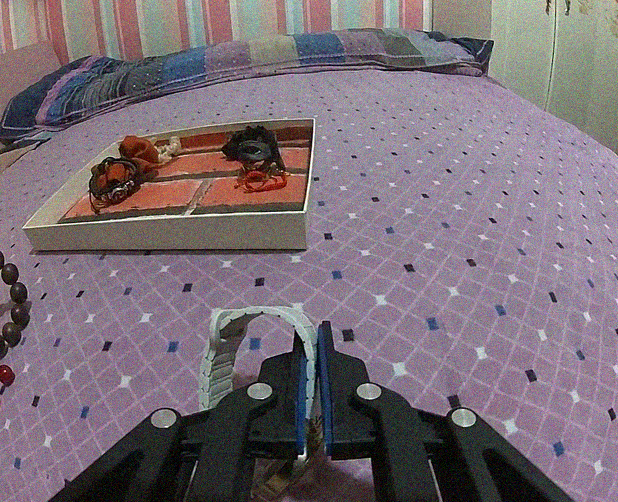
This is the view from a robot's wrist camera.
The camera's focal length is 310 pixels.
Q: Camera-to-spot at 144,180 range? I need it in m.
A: 0.344 metres
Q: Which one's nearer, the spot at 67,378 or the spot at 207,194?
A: the spot at 67,378
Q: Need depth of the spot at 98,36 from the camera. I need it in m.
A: 1.135 metres
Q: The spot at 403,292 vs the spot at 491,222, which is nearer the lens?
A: the spot at 403,292
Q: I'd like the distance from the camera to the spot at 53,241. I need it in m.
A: 0.242 metres
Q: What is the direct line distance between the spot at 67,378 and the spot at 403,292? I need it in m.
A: 0.235 metres
